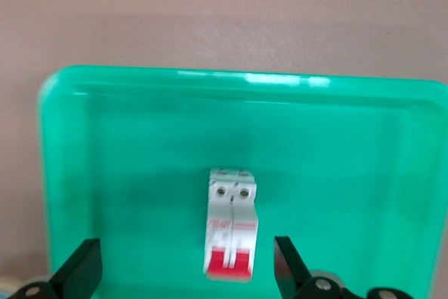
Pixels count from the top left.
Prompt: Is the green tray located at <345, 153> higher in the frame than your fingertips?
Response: yes

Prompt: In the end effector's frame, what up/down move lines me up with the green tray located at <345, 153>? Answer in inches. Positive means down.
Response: -1.3

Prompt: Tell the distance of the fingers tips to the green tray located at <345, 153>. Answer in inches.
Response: 6.6

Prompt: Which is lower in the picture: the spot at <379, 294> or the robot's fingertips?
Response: the spot at <379, 294>

